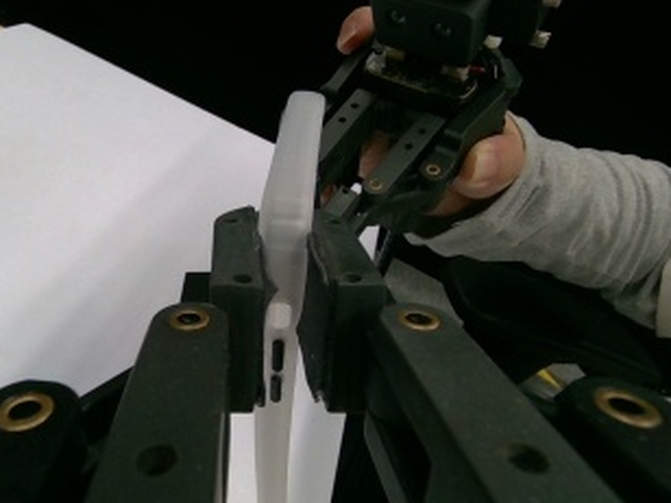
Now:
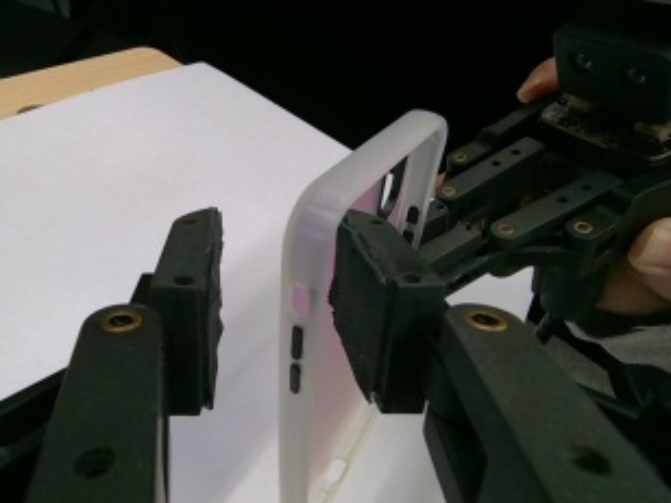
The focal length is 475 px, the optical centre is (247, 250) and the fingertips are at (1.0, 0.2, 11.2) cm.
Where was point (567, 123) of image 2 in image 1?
[390, 72]
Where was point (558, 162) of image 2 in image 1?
[388, 108]
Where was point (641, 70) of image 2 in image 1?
[446, 24]
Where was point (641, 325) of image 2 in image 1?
[456, 221]
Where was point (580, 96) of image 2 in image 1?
[395, 47]
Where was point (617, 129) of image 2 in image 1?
[429, 74]
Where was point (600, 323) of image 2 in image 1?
[428, 227]
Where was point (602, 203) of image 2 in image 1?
[439, 144]
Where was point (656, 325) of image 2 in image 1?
[466, 219]
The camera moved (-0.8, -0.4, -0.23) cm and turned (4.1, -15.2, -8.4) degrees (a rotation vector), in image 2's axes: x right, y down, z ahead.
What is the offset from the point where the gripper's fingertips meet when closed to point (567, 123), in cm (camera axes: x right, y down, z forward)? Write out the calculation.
In image 1: (390, 72)
Lens distortion: too large to triangulate
Estimated depth ≈ 21.5 cm
Right of the camera ≈ 14.7 cm
Down from the camera ≈ -5.9 cm
From the fingertips = (right, down, depth) - fingertips = (14.7, -5.9, 21.5) - (1.0, 0.2, 11.2) = (13.7, -6.1, 10.3) cm
Would the fingertips close on that exact spot? no
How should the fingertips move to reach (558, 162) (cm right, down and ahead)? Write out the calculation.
In image 1: (388, 108)
Lens distortion: small, but there's too little parallax to triangulate reliably
Estimated depth ≈ 21.3 cm
Right of the camera ≈ 14.1 cm
Down from the camera ≈ -4.0 cm
From the fingertips = (right, down, depth) - fingertips = (14.1, -4.0, 21.3) - (1.0, 0.2, 11.2) = (13.1, -4.2, 10.1) cm
Would the fingertips close on that exact spot? no
